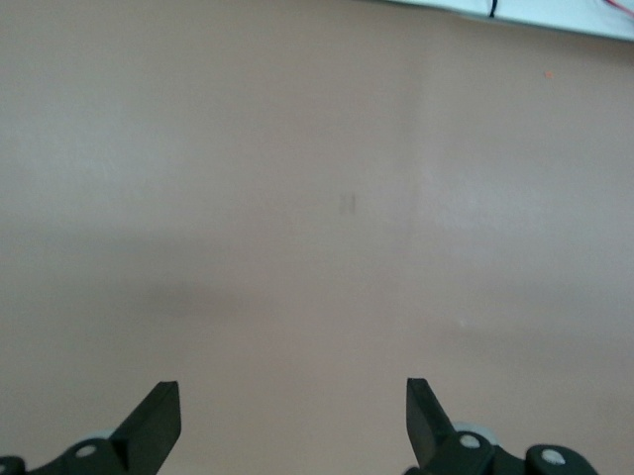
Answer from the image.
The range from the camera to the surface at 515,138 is 21.5 inches.
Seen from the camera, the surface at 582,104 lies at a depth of 21.5 inches.
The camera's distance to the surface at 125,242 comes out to 21.3 inches.
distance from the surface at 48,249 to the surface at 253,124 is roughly 13.4 inches
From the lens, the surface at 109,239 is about 21.3 inches away.
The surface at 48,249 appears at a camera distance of 21.2 inches.
